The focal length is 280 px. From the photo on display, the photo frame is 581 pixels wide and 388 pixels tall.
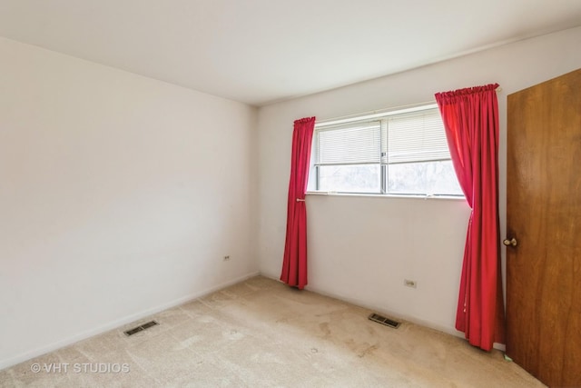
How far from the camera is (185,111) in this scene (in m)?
3.16

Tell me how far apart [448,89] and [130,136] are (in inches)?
118

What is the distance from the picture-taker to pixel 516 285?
203 centimetres

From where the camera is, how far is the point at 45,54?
223cm

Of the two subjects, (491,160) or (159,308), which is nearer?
(491,160)

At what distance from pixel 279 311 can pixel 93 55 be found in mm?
2929

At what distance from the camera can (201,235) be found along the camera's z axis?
3.38 meters

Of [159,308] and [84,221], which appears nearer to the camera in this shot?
[84,221]

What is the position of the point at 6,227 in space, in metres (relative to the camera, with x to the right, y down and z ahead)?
(-2.12, 0.25, 2.08)

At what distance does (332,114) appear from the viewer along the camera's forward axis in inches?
127

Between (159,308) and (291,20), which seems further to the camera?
(159,308)

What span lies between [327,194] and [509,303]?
1897mm

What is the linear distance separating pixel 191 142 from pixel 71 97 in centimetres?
114

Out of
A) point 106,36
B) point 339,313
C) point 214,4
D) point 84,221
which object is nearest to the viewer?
point 214,4

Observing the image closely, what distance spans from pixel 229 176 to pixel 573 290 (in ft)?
10.9

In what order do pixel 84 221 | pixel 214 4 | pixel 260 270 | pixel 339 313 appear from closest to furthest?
pixel 214 4
pixel 84 221
pixel 339 313
pixel 260 270

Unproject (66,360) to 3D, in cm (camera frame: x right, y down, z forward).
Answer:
(-172, 128, 214)

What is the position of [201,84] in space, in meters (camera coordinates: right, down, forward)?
(-0.97, -1.20, 3.04)

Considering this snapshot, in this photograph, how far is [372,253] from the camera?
9.66 feet

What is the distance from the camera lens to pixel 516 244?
6.67 feet

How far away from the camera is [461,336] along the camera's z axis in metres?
2.39

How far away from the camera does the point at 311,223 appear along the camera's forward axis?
11.3 ft

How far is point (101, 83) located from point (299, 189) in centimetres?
226
